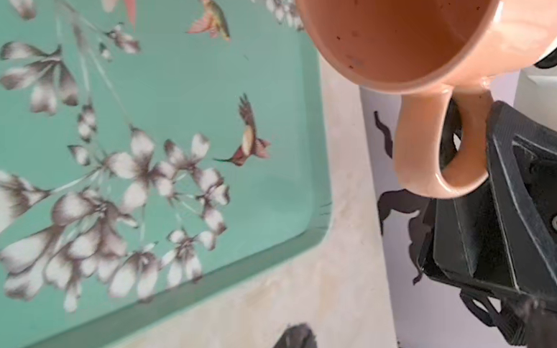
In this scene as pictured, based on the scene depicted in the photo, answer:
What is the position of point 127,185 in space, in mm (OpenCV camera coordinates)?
(-89, 3, 350)

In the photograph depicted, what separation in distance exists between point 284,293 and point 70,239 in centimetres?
22.6

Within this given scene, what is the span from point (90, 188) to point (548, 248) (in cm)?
25.8

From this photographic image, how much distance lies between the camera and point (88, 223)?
327 mm

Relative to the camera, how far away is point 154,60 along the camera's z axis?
0.37 m

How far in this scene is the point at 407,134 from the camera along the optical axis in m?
0.15

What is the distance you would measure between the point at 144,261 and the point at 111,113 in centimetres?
9.1

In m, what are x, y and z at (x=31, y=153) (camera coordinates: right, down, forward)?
(-0.123, -0.014, 0.301)

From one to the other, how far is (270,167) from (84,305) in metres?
0.20

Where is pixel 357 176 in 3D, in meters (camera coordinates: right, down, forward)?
(0.109, 0.002, 0.664)

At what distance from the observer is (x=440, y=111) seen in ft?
0.48

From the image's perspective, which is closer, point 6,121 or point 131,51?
point 6,121

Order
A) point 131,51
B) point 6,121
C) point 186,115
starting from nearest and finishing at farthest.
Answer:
point 6,121
point 131,51
point 186,115

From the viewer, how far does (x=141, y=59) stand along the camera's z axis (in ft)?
1.18

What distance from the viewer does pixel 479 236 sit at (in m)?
0.21

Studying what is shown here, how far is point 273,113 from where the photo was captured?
0.49 metres

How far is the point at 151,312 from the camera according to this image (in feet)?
1.17

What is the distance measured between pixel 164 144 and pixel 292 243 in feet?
0.59

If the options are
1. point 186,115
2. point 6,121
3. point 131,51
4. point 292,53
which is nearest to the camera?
point 6,121

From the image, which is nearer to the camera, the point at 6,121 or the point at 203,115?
the point at 6,121

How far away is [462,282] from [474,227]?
0.105 feet

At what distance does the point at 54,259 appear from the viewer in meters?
0.31

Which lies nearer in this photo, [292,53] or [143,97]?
[143,97]
